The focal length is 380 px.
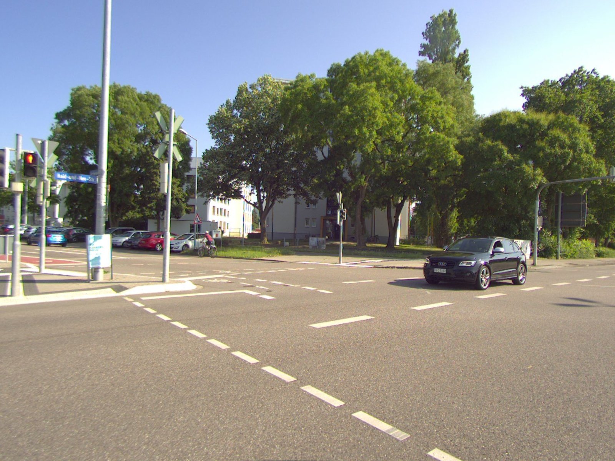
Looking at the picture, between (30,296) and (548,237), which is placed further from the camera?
(548,237)

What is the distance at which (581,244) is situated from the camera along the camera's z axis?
3860 centimetres

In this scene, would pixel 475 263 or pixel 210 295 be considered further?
pixel 475 263

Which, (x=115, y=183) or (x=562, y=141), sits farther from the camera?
(x=115, y=183)

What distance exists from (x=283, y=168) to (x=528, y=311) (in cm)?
3054

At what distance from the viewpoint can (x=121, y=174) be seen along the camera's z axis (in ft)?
186

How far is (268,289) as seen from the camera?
10.1m

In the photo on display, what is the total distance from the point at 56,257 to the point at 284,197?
131ft

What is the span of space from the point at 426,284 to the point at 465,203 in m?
22.0

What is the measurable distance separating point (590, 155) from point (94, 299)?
3774 cm

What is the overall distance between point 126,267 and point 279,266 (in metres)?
6.45

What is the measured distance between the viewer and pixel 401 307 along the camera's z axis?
26.6ft

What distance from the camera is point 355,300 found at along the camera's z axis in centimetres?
876

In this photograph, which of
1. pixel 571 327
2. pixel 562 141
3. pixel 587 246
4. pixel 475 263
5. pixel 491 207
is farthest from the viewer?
pixel 587 246

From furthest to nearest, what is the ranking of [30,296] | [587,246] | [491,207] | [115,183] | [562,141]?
1. [115,183]
2. [587,246]
3. [491,207]
4. [562,141]
5. [30,296]

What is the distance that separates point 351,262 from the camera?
21.9 meters

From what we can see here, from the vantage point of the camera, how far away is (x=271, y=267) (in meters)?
16.1

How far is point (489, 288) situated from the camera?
11.7 m

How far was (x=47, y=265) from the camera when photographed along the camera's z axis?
48.8 ft

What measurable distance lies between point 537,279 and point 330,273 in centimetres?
812

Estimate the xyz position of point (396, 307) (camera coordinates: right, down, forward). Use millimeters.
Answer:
(1882, 1571, 8102)

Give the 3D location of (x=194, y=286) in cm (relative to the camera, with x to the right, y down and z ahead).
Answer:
(-307, 145, 1013)

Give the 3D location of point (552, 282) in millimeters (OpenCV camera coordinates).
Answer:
(8723, 1806, 13896)
